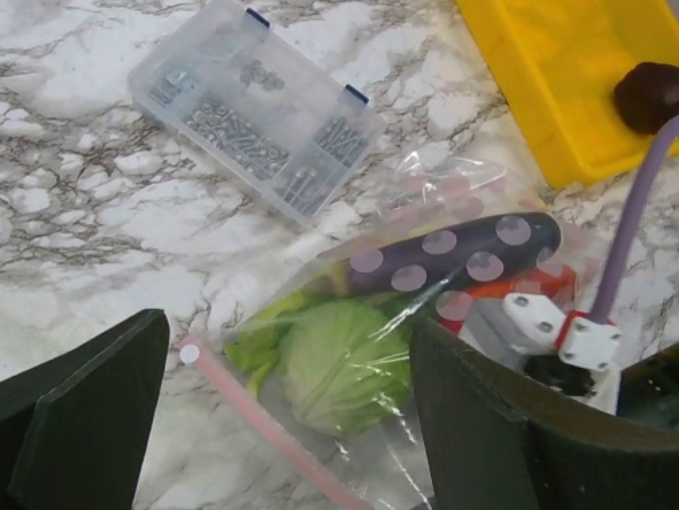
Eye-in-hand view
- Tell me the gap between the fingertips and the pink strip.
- 27.0 cm
